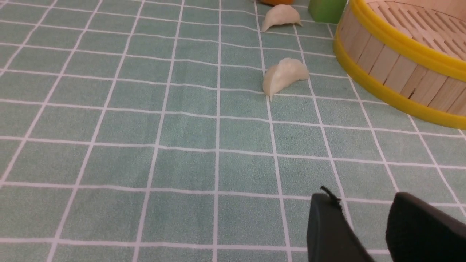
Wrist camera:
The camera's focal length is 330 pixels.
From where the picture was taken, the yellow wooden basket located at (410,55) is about 0.297 m away.
